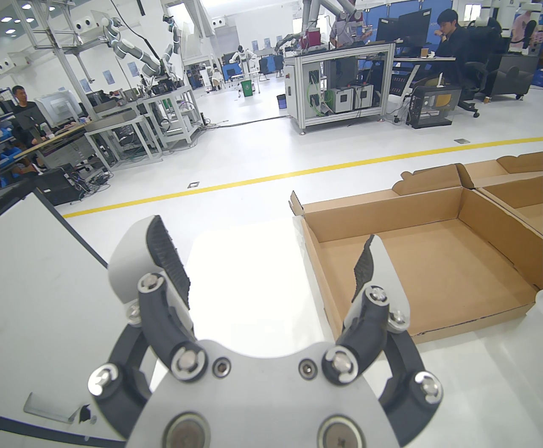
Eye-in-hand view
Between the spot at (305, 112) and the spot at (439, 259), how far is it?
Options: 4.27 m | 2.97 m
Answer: 2.97 m
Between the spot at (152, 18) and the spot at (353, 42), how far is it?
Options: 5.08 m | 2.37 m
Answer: 5.08 m
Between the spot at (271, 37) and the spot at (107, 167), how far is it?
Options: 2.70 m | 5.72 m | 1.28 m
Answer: 5.72 m
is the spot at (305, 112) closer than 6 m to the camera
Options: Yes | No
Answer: Yes
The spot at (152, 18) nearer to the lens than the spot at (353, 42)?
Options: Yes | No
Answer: No
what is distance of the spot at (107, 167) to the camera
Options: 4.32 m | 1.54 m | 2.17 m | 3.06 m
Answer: 3.06 m
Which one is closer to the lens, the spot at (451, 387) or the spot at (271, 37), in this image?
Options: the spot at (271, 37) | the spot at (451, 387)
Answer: the spot at (451, 387)
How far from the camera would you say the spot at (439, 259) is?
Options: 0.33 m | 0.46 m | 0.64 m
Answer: 0.33 m
